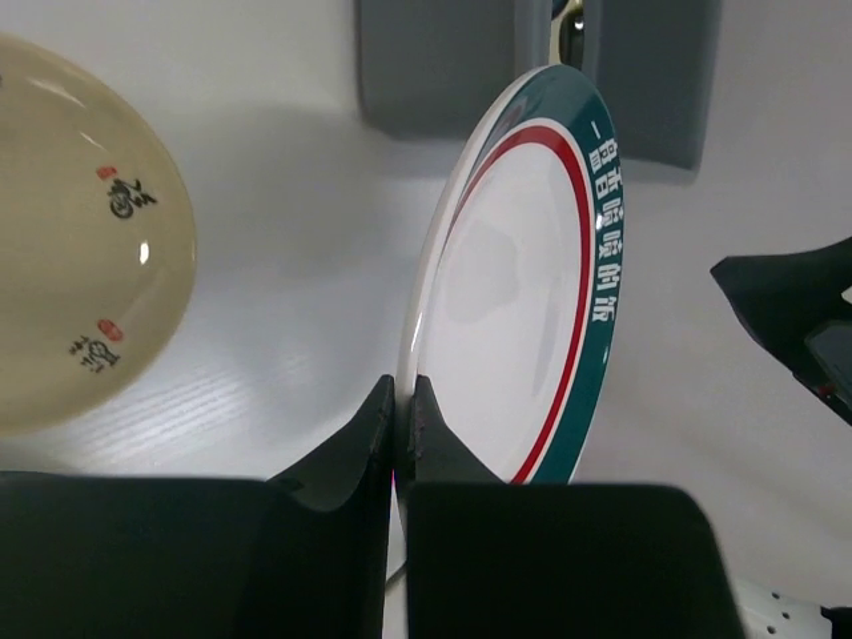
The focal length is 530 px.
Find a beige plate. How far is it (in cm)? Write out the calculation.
Position in the image: (68, 306)
Endpoints: (98, 80), (98, 405)
Size in the image = 405 - 80 = 325 px
Physical size ≈ 13.9 cm
Distance from the camera = focal length × physical size / size in the image = 530 × 13.9 / 325 = 22.7 cm
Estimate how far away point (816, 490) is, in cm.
71.3
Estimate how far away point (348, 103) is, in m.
0.348
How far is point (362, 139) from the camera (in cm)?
36.4
